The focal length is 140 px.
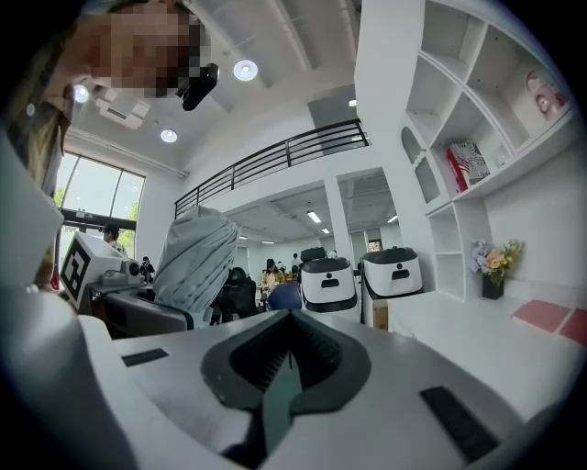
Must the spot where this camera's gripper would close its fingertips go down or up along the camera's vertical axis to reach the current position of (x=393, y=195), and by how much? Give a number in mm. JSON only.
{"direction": "up", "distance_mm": 654}

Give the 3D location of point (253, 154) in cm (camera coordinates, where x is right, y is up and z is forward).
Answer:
(-98.4, 203.1, 299.4)

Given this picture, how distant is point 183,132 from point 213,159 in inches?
70.61

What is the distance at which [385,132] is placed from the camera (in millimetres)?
1294

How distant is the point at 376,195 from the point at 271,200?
2.559 meters

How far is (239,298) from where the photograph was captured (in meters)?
1.269

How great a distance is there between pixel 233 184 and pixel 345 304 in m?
3.439

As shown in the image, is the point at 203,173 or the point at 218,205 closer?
the point at 218,205

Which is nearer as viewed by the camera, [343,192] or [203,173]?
[343,192]

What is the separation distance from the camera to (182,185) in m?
4.057

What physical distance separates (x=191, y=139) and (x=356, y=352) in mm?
6378

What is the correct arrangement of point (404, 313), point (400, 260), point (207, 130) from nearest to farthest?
point (404, 313) < point (400, 260) < point (207, 130)

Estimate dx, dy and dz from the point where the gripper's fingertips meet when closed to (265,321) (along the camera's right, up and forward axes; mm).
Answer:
(-13, -6, -18)

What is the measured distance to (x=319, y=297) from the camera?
1.213 metres

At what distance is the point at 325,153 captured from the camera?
2461 mm

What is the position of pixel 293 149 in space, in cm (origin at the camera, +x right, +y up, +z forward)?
(-0.2, 191.9, 267.9)

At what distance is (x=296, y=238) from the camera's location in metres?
6.029

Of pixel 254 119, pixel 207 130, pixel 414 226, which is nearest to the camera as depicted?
pixel 414 226

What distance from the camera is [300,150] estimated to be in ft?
8.597

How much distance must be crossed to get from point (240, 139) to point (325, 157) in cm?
267.2

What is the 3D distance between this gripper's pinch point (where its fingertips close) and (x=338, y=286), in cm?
122.7

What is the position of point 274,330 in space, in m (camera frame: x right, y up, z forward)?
(-0.013, -0.064, 0.085)

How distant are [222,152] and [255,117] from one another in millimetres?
1396

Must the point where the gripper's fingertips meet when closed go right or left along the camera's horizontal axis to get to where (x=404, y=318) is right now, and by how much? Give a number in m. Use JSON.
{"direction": "right", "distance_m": 0.535}

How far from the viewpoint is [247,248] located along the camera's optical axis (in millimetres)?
6282

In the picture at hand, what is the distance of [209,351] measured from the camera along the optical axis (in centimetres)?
4.9

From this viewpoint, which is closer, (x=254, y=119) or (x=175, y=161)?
(x=254, y=119)
